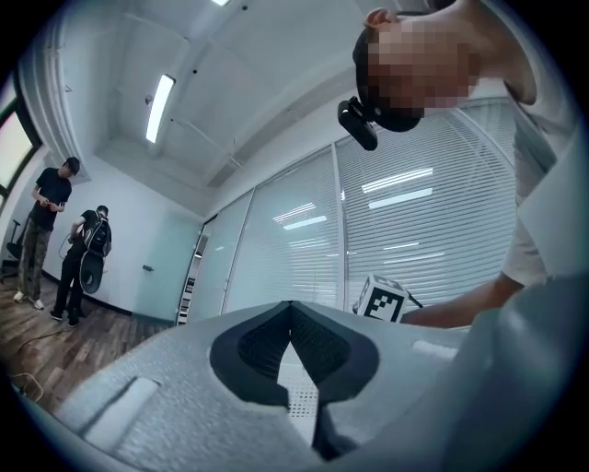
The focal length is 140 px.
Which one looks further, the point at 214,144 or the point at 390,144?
the point at 214,144

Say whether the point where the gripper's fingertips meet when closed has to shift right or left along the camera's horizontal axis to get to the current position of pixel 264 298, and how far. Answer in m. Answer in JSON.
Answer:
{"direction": "left", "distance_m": 0.211}

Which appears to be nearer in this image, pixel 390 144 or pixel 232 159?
pixel 390 144

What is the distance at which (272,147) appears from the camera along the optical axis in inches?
78.96

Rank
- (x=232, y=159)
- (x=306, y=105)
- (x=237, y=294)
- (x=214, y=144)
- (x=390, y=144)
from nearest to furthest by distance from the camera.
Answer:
(x=390, y=144), (x=237, y=294), (x=306, y=105), (x=214, y=144), (x=232, y=159)

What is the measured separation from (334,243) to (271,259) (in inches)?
19.97

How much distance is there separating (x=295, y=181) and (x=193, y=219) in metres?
2.838

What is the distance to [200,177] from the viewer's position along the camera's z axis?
3.070 metres

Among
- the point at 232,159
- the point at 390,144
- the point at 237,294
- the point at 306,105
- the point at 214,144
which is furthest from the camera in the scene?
the point at 232,159

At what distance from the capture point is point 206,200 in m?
3.180

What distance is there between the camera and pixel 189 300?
248.6 centimetres

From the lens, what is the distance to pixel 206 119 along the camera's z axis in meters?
1.742

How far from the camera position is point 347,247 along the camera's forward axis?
0.708m

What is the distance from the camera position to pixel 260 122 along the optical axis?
5.833ft

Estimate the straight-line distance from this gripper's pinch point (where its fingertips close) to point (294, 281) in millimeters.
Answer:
759

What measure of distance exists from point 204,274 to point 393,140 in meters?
2.573

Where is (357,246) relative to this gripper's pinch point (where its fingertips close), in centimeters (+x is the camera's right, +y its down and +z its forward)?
(32.6, 0.8, 57.2)

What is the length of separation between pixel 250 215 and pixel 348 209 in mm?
1097

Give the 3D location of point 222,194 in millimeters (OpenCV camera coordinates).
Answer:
(-1558, -894, 2795)

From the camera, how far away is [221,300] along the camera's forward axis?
1239 millimetres

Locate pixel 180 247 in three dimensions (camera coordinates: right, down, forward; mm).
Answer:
(-2445, 278, 2538)

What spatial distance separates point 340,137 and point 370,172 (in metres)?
0.545

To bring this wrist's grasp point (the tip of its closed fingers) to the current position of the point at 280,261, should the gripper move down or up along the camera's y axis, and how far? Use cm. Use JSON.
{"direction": "down", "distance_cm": 13.6}

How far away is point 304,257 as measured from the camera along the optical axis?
857 mm

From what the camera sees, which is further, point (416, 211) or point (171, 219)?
point (171, 219)

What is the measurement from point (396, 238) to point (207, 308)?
1.903 metres

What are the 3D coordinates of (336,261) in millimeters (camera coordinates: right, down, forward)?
(228, 141, 710)
